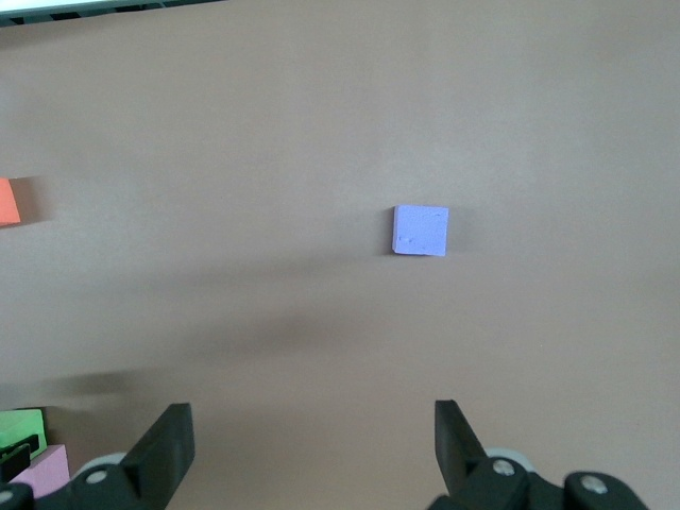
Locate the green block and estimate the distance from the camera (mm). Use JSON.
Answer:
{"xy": [20, 429], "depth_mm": 553}

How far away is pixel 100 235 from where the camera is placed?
1.886 ft

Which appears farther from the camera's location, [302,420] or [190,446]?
[302,420]

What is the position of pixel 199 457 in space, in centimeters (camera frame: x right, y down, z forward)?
(-21.1, 29.5, 59.9)

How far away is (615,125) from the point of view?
53.1 centimetres

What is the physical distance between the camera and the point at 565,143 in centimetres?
53.6

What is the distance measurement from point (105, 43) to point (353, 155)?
1.210ft

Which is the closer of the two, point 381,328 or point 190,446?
point 190,446

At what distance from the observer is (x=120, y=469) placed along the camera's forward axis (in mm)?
106

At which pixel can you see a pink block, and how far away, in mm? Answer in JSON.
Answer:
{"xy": [45, 466], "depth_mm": 556}

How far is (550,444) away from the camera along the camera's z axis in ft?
1.88

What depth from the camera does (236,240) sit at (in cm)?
56.7

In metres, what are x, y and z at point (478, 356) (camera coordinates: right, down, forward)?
(0.188, 0.138, 0.567)

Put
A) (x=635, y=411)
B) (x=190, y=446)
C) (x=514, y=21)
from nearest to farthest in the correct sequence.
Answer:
(x=190, y=446) < (x=514, y=21) < (x=635, y=411)

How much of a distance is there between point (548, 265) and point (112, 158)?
61.5 cm

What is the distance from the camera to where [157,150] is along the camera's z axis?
22.08 inches

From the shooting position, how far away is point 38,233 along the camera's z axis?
57.9cm

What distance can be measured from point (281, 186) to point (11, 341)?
459mm

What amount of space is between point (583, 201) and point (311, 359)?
1.395ft
